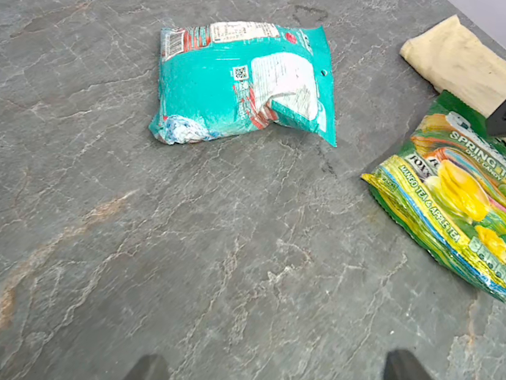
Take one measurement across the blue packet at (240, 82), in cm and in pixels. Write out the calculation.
True size ≈ 14.9 cm
Edge pixels: (159, 82), (333, 84)
Size in the image = √((333 - 159)² + (84 - 82)²) = 174 px
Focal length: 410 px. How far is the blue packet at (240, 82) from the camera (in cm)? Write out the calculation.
Depth = focal length × true size / size in the image = 410 × 14.9 / 174 = 35.1 cm
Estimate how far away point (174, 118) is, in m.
0.316
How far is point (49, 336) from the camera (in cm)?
23.6
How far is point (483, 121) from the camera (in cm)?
40.0
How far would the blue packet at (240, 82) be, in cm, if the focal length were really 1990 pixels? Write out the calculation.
Depth = focal length × true size / size in the image = 1990 × 14.9 / 174 = 170.4 cm
